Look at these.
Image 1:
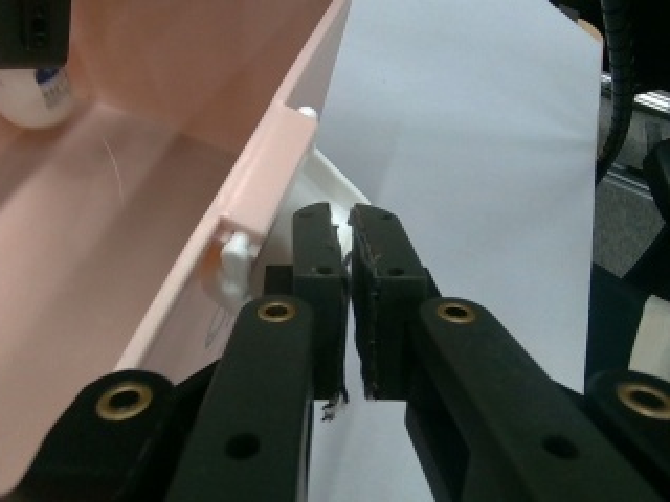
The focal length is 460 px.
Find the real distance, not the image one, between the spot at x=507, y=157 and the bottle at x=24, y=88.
It's about 26.5 centimetres.
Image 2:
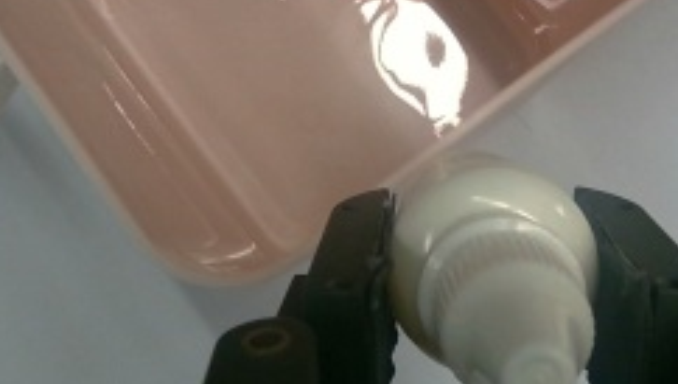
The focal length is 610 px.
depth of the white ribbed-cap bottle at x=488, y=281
Looks like 7.4 centimetres.
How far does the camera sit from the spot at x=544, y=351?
Estimated at 6.6 centimetres.
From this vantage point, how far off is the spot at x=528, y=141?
It's about 26.7 centimetres away.
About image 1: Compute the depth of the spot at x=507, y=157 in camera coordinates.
That's 29.1 centimetres.
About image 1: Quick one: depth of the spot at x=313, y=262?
Roughly 8.8 centimetres from the viewpoint.
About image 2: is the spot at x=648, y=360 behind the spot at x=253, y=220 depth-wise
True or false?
False.
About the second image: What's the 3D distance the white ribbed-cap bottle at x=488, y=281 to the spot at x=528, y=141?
Roughly 20.8 centimetres in a straight line.
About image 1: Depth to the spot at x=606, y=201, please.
It's roughly 121.4 centimetres from the lens.
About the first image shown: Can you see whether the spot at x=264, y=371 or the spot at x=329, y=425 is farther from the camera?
It's the spot at x=329, y=425.
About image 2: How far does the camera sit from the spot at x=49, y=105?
It's roughly 15.3 centimetres from the lens.
